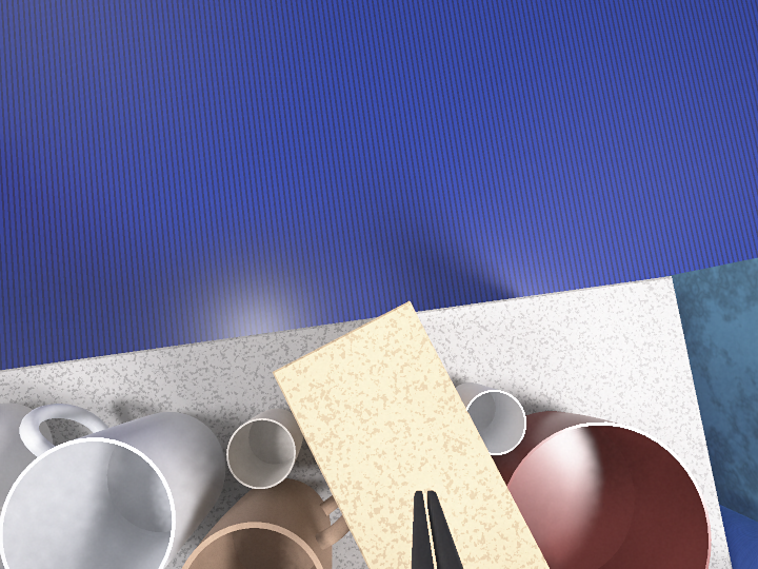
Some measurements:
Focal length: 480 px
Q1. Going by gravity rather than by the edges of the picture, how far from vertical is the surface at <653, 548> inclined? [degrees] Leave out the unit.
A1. 4

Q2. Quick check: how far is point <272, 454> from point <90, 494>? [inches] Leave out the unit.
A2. 5

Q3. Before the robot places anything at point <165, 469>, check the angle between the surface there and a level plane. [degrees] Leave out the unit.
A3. 89

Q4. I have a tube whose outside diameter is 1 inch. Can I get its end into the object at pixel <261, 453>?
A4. Yes.

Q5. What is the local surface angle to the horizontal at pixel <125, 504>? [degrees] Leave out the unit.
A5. 0

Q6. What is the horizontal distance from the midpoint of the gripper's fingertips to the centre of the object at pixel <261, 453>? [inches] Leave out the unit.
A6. 4

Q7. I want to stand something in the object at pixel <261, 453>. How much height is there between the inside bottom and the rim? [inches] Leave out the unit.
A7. 2

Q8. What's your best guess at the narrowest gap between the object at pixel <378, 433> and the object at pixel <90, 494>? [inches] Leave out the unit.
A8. 4

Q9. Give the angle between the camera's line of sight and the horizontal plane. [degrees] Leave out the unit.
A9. 83

